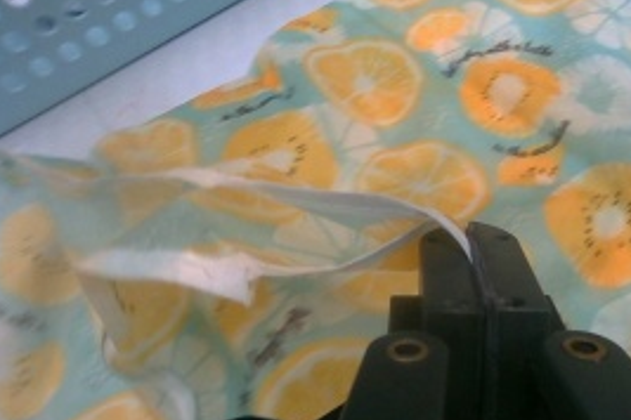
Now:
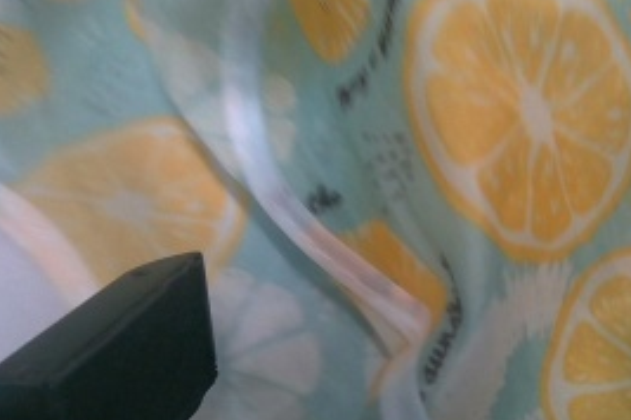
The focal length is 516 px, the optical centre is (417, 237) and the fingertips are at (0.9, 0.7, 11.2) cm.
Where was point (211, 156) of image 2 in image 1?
out of view
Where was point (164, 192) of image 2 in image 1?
out of view
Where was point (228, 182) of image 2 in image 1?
out of view
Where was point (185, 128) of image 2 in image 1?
[146, 400]
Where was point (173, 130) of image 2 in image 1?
[137, 402]
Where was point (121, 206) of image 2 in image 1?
out of view
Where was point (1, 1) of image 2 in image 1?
[20, 339]
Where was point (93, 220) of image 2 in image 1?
out of view
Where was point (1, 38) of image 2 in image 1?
[25, 363]
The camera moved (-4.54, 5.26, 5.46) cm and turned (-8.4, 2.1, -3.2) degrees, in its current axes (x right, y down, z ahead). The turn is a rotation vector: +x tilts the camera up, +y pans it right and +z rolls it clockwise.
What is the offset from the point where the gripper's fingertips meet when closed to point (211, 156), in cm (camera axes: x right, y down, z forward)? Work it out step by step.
Same point in image 1: out of view, so can't triangulate
Estimated depth: about 12.3 cm
Right of the camera = (x - centre x) * depth / focal length = (211 - 417) * 12.3 / 516 = -4.9 cm
Down from the camera = (y - centre y) * depth / focal length = (156 - 237) * 12.3 / 516 = -1.9 cm
Offset = (right, down, depth) - fingertips = (-4.9, -1.9, 12.3) - (0.9, 0.7, 11.2) = (-5.8, -2.6, 1.1) cm
Is that point where the fingertips would close? no
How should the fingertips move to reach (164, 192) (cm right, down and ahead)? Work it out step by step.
Same point in image 1: out of view, so can't triangulate
Estimated depth: about 12.1 cm
Right of the camera = (x - centre x) * depth / focal length = (164 - 417) * 12.1 / 516 = -5.9 cm
Down from the camera = (y - centre y) * depth / focal length = (192 - 237) * 12.1 / 516 = -1.1 cm
Offset = (right, down, depth) - fingertips = (-5.9, -1.1, 12.1) - (0.9, 0.7, 11.2) = (-6.8, -1.8, 0.9) cm
Is that point where the fingertips would close? no
